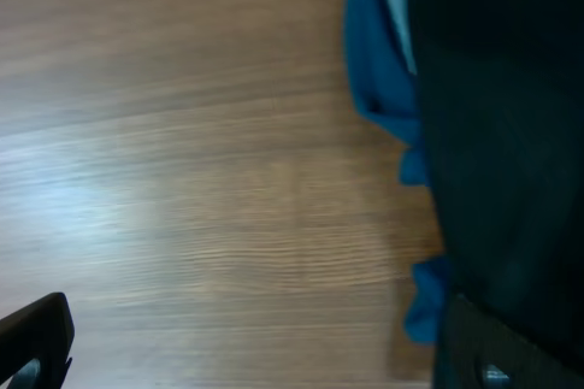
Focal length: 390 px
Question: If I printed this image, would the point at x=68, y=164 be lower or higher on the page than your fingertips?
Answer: higher

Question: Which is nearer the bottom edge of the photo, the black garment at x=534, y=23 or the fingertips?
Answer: the fingertips

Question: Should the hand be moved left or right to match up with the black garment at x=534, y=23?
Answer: right

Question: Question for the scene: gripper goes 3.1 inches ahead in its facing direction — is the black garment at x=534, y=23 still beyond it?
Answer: yes

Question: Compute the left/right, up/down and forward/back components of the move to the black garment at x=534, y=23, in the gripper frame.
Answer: 5.3 inches right / 2.3 inches up / 5.4 inches forward

